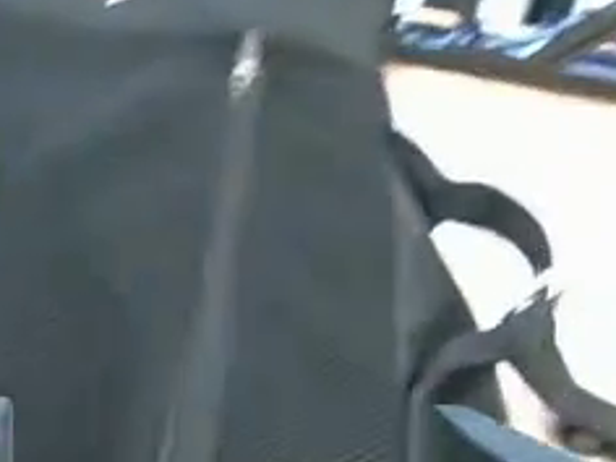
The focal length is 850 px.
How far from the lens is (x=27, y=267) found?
21.0 cm

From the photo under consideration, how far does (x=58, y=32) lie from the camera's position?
11.63 inches

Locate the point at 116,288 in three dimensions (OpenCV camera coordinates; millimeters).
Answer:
(-50, 15, 213)

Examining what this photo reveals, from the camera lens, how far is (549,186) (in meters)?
0.556

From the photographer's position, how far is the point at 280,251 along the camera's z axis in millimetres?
241

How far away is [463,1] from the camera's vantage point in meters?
1.264

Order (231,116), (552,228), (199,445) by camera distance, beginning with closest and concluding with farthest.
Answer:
(199,445), (231,116), (552,228)

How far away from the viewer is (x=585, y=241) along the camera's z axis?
0.499 m

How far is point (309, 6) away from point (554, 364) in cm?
17.4

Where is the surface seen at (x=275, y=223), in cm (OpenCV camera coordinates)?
(-1.1, -0.2, 24.7)

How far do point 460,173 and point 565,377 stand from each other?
8.37 inches

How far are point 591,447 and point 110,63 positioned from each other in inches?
9.05

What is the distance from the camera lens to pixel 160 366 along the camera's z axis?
200 millimetres

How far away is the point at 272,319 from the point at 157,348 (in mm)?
34

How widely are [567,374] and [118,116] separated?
0.215 metres

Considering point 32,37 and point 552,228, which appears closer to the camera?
point 32,37

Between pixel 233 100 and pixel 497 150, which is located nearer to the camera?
pixel 233 100

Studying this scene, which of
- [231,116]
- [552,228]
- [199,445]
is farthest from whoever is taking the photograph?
[552,228]

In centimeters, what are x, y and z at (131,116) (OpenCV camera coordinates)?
(-5.5, -3.5, 25.8)

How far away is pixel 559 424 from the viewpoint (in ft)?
1.136

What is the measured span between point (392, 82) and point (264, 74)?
0.406 metres

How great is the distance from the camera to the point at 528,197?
21.18 inches
